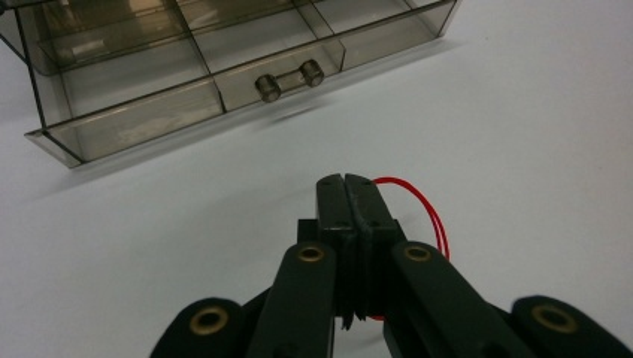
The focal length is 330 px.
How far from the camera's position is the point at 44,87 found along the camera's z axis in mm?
149

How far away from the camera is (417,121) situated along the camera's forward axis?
0.18 m

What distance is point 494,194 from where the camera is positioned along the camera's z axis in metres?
0.17

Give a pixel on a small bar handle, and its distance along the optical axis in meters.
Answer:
[290,79], 0.167 meters

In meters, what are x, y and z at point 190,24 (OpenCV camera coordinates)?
(-0.079, -0.097, 0.202)

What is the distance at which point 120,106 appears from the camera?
0.444ft

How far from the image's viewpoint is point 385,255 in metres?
0.08

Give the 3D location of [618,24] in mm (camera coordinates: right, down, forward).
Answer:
(221, -114, 237)

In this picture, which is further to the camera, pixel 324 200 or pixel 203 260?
pixel 203 260

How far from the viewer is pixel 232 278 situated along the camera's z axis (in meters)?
0.14

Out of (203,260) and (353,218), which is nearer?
(353,218)

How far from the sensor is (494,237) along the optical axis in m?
0.15

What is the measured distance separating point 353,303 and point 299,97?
5.12 inches

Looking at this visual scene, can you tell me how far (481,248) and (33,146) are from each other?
0.22 m

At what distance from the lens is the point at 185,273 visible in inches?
5.42

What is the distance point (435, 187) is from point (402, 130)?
0.04m

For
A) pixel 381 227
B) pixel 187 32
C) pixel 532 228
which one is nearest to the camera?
pixel 381 227

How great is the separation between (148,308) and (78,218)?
54 millimetres
